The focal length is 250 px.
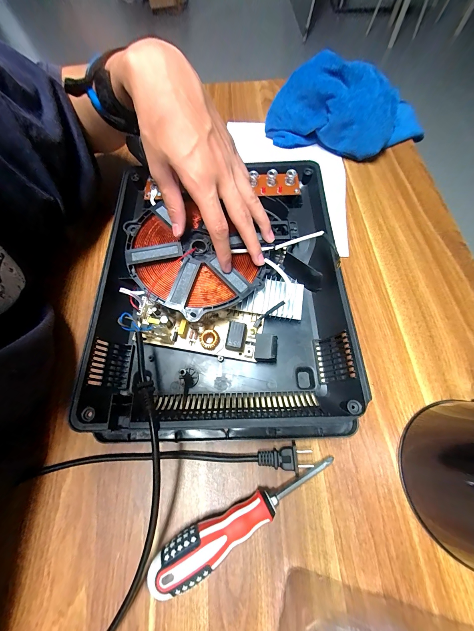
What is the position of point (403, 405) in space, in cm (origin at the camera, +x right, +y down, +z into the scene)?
(18.4, 10.0, 27.8)

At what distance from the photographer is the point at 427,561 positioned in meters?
0.228

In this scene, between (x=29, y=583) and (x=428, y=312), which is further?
(x=428, y=312)

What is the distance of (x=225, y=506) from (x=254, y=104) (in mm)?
704

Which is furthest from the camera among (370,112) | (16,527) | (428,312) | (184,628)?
(370,112)

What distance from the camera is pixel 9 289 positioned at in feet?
0.839

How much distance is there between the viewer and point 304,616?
213mm

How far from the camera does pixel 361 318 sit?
0.320 metres

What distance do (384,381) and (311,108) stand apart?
0.430 meters

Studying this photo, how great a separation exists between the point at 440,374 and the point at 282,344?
0.188m

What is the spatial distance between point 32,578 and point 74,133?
46.6 centimetres

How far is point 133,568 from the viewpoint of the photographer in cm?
22.8

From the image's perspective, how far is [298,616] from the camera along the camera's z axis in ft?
0.703

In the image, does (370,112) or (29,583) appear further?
(370,112)

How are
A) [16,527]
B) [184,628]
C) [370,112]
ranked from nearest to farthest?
[184,628]
[16,527]
[370,112]

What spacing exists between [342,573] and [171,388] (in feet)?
0.753

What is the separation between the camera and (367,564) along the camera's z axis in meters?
0.227

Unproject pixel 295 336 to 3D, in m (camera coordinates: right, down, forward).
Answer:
(0.067, 0.025, 0.291)

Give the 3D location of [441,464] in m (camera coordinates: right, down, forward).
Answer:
(0.188, 0.136, 0.230)

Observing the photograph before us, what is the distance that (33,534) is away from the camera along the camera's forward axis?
0.240m

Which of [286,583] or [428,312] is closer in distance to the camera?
[286,583]

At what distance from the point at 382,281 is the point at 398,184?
0.187 metres

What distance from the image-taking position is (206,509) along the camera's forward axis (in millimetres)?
244
